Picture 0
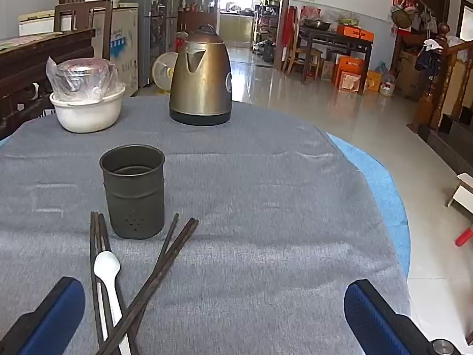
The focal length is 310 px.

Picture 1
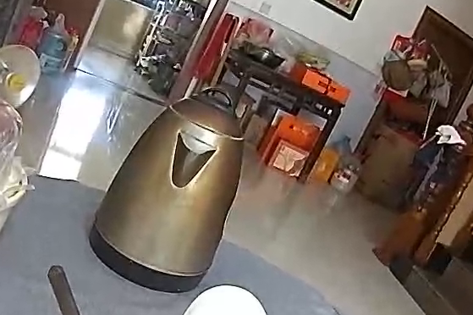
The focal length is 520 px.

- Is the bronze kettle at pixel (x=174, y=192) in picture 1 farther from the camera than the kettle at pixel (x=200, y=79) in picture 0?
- no
